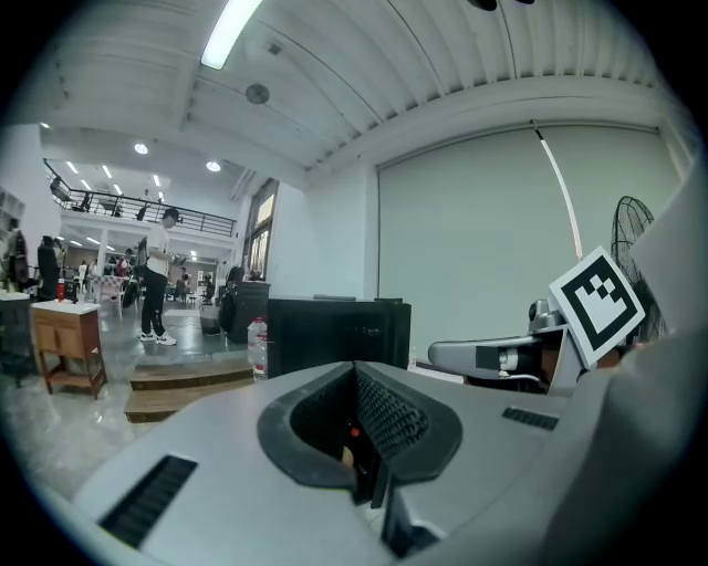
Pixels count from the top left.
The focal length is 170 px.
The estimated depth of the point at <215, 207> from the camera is 502.0 cm.
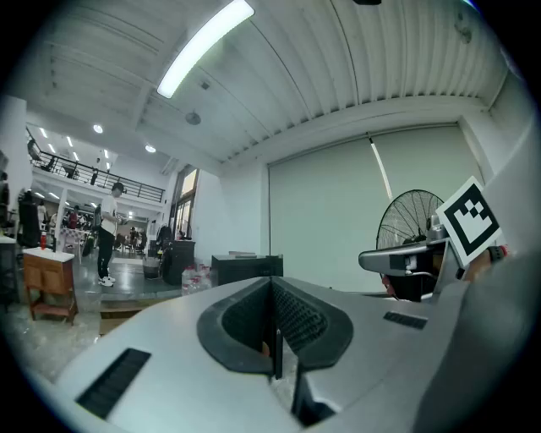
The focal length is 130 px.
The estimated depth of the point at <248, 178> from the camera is 243.3 cm.
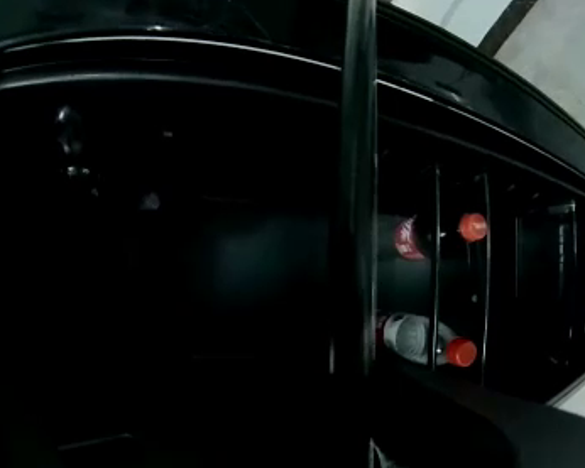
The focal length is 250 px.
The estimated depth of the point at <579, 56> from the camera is 36.2 cm.
